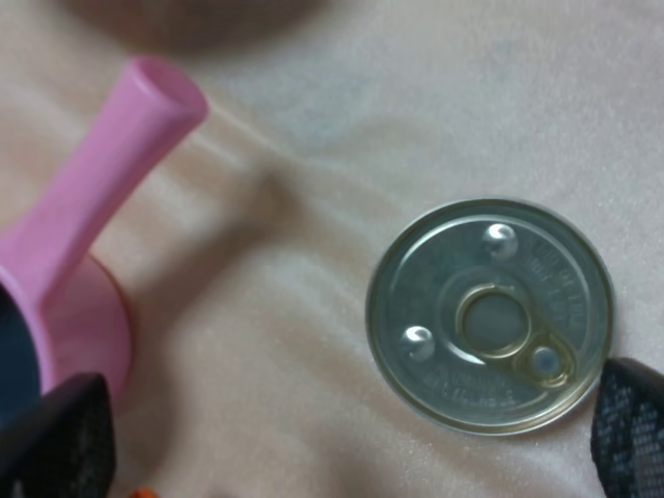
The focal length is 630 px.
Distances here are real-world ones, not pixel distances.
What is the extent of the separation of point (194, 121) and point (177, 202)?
0.219ft

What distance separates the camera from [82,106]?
0.718 feet

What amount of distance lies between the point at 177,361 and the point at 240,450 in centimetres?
3.7

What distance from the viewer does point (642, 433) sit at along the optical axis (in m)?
0.10

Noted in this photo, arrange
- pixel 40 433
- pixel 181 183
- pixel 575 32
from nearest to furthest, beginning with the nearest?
pixel 40 433 → pixel 575 32 → pixel 181 183

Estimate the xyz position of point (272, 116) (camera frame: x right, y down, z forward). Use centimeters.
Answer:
(-2.1, -4.4, 20.8)

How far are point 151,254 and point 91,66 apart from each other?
6.7 centimetres

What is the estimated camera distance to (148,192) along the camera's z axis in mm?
216

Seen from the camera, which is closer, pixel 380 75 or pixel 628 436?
pixel 628 436

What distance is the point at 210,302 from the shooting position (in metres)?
0.22

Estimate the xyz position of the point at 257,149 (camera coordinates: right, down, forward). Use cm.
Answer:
(-2.6, -3.3, 21.0)

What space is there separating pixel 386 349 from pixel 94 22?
148 millimetres

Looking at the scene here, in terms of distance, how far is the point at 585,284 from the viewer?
0.16 metres

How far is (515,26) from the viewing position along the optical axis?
0.639 feet

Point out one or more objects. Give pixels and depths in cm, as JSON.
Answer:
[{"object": "can", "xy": [488, 316], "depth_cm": 16.8}]

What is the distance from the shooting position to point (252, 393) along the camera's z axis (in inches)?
8.49

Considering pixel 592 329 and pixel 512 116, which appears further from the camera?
pixel 512 116

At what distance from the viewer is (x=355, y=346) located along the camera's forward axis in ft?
0.69
